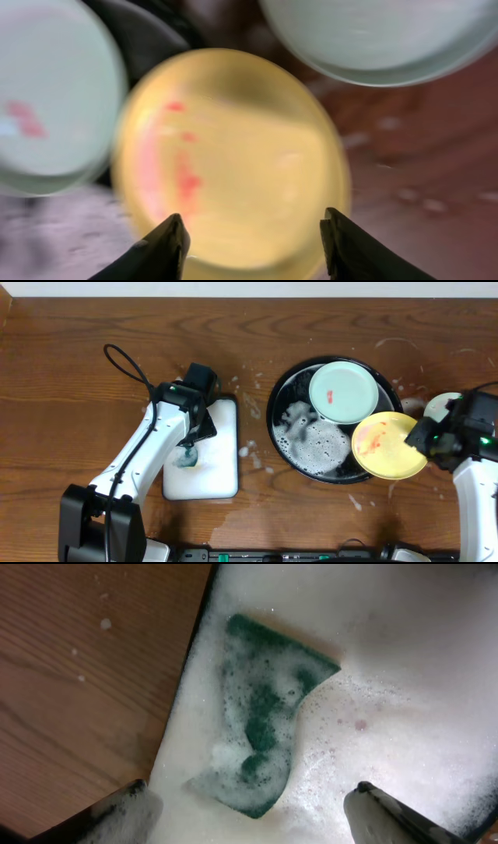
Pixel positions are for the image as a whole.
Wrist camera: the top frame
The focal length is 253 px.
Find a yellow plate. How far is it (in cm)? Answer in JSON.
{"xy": [233, 148], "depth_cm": 21.8}
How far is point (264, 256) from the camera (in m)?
0.223
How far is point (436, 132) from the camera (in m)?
0.196
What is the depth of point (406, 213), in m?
0.204
